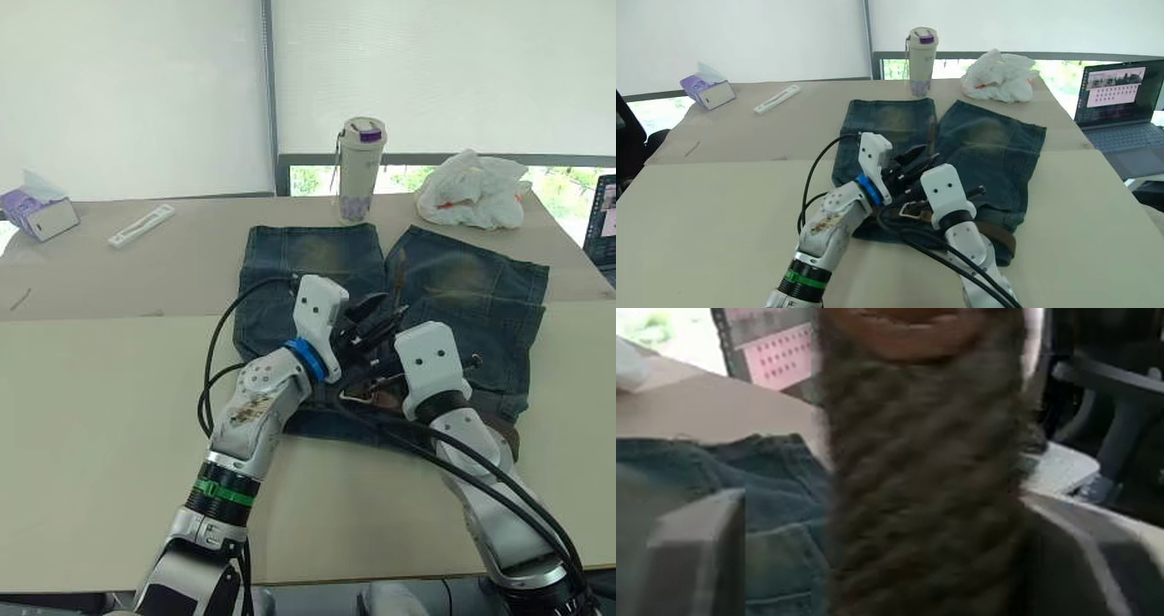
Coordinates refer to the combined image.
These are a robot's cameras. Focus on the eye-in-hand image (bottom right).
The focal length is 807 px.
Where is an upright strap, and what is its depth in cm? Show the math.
Location: (926, 510)
Opposite edges: (832, 470), (1023, 470)
Span in pixels = 1023 − 832 = 191 px
Real span ≈ 2.1 cm
Depth = focal length × real span / span in pixels = 807 × 2.1 / 191 = 8.9 cm
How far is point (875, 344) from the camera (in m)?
0.089
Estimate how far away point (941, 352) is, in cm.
8.7
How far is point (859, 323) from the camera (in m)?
0.090
